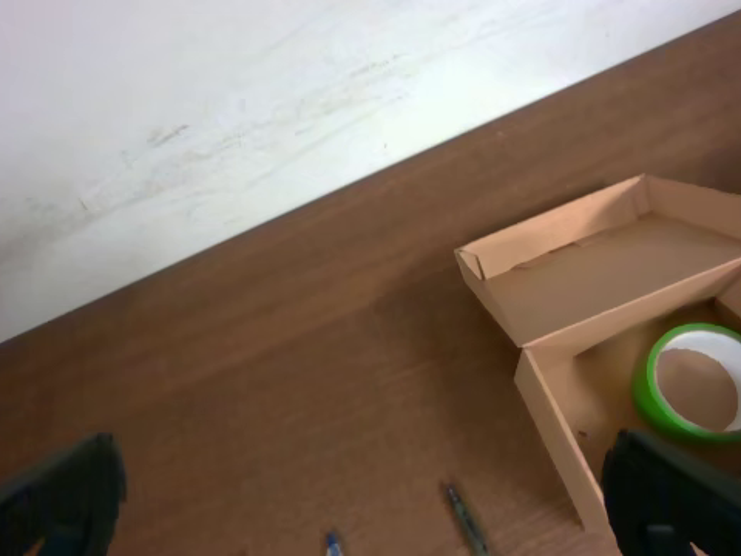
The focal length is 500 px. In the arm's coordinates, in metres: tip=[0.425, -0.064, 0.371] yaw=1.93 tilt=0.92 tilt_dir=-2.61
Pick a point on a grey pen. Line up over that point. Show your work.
Grey pen: at (470, 527)
Where the gripper would land: (461, 504)
Gap right in the picture ≈ 0.005 m
Gap up in the picture ≈ -0.017 m
Picture right, in the arm's axes = (cos(yaw), sin(yaw)) = (cos(1.93), sin(1.93)) = (-0.352, 0.936)
Picture up, in the arm's axes = (-sin(yaw), cos(yaw)) = (-0.936, -0.352)
Move = gap right × picture right + gap up × picture up = 0.005 × (-0.352, 0.936) + (-0.017) × (-0.936, -0.352) = (0.014, 0.011) m
Target = tip + move = (0.425, -0.064) + (0.014, 0.011) = (0.439, -0.053) m
Length of the move = √(0.014² + 0.011²) = 0.018 m
Lined up before the move (within 0.02 m)? 0.018 < 0.02, so yes
